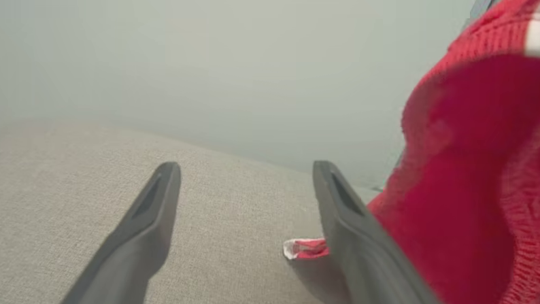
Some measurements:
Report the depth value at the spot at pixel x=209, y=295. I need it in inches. 9.4 inches
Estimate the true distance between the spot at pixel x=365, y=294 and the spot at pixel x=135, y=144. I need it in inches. 15.9 inches
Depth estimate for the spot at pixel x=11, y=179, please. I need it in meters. 0.298 meters
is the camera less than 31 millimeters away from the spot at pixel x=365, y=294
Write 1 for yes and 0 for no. 0
